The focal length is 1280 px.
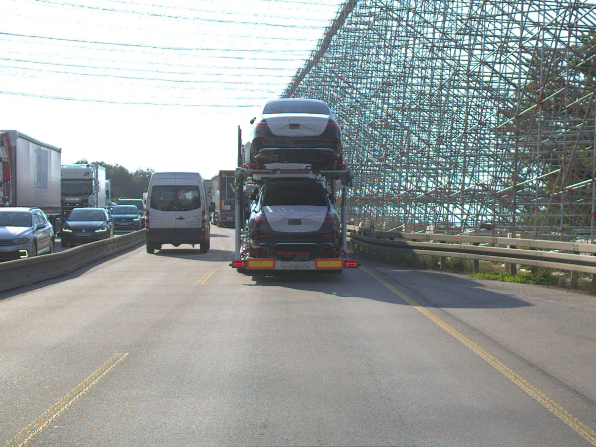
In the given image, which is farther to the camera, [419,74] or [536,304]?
[419,74]

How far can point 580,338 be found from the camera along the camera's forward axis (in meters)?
14.9

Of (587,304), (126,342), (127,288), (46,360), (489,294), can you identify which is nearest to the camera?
(46,360)

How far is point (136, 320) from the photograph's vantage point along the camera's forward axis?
1707 cm

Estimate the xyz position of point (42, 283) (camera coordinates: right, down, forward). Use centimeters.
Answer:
(-493, 115, 2470)

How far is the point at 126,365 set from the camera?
1230cm

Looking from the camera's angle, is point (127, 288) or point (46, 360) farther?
point (127, 288)

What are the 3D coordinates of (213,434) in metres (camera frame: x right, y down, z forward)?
(-0.57, 1.40, 8.54)

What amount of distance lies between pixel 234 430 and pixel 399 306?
1089 centimetres

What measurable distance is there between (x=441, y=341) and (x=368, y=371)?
9.38 feet

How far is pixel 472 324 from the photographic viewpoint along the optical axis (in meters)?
16.7

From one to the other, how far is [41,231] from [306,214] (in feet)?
32.2

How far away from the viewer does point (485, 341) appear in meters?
14.6

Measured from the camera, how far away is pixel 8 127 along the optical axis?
42.7 meters

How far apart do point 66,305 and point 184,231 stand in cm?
2025

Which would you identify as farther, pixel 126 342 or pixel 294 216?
pixel 294 216

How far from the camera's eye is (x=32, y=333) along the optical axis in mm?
15230

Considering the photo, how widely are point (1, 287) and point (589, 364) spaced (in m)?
12.1

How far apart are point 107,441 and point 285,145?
56.3ft

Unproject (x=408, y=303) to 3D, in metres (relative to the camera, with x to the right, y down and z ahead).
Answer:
(1.75, 1.26, 20.32)

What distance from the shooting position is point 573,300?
68.9 feet

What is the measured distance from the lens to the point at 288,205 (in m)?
25.6

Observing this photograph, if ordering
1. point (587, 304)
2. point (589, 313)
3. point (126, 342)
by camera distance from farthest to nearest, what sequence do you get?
1. point (587, 304)
2. point (589, 313)
3. point (126, 342)
